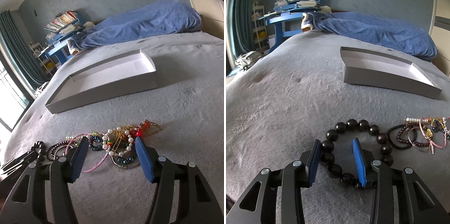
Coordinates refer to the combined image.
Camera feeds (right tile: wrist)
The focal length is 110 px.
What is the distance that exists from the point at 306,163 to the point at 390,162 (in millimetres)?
84

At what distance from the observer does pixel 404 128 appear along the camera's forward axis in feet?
0.452

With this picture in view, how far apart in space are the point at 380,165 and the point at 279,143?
0.106m

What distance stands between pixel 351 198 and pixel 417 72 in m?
0.429

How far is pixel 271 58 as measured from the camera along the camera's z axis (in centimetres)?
28.2

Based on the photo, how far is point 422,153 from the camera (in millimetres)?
112

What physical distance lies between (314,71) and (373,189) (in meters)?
0.249

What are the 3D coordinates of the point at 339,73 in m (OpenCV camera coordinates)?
(0.004, -0.089, 0.243)

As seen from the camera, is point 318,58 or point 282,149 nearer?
point 282,149

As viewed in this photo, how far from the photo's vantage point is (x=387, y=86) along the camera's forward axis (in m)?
0.206

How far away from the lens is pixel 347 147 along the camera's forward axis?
11.7cm

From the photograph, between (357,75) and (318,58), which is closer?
(357,75)

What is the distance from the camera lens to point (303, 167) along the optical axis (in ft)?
0.233

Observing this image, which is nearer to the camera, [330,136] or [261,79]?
[330,136]

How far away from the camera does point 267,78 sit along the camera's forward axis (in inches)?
7.99

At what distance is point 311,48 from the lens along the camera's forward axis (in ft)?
1.286

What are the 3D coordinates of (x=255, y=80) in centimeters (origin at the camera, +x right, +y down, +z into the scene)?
(-18.8, -7.6, 19.4)
